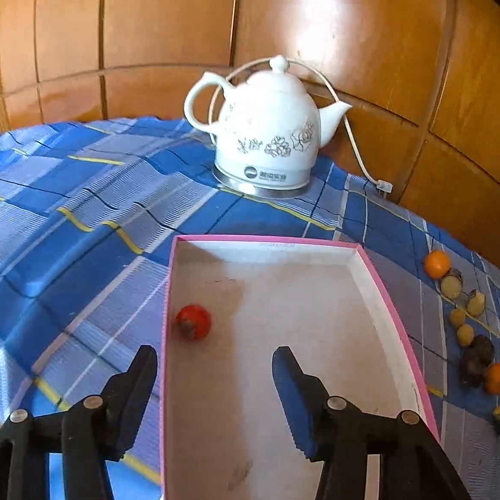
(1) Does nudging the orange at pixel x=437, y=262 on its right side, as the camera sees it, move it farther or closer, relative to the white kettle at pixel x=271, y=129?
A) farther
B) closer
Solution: B) closer
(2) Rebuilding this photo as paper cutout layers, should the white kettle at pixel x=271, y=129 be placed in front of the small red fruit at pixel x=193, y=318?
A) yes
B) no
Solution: B) no
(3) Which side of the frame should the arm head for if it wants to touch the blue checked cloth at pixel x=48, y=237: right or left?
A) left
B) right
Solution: A) left
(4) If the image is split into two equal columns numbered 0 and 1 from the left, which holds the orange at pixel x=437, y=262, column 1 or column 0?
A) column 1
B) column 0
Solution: A) column 1
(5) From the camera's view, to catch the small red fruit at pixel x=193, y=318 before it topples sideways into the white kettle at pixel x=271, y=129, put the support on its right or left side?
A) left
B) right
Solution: B) right
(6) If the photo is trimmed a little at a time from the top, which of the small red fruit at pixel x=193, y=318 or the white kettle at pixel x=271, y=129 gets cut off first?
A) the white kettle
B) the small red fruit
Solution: A) the white kettle
